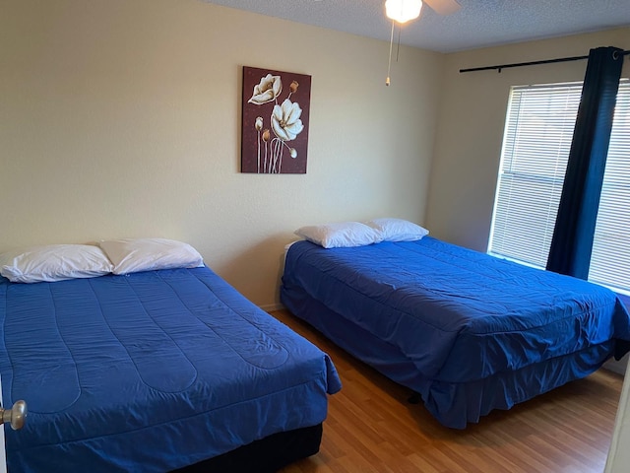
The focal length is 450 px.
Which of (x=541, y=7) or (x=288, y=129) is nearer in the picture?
(x=541, y=7)

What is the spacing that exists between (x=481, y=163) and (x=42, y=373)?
12.4 feet

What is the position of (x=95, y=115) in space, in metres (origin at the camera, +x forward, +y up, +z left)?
(2.97, 0.80, 1.45)

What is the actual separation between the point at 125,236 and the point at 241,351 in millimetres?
1682

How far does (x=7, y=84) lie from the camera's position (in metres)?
2.68

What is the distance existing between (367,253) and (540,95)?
196 centimetres

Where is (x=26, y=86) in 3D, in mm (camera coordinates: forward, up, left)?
(2730, 914, 1759)

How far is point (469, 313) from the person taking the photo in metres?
2.39

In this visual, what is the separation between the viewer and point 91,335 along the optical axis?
204cm

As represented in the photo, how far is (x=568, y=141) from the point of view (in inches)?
139

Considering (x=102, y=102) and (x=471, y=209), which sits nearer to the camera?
(x=102, y=102)

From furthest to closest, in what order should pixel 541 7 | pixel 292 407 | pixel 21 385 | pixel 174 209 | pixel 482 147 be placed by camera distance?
pixel 482 147 → pixel 174 209 → pixel 541 7 → pixel 292 407 → pixel 21 385

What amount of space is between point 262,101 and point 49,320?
2178 mm

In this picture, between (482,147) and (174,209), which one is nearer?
(174,209)

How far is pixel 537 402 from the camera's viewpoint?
2807mm

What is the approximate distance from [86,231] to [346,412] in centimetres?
210

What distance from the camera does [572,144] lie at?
10.8 ft

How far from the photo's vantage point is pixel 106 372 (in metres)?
1.73

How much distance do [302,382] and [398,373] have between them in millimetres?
954

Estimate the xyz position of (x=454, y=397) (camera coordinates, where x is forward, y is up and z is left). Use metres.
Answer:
(2.33, -0.83, -0.72)

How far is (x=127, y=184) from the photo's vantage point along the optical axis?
316 cm

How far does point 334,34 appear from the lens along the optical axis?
3.76m

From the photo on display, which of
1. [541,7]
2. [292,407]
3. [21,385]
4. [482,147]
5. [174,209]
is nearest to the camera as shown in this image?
[21,385]
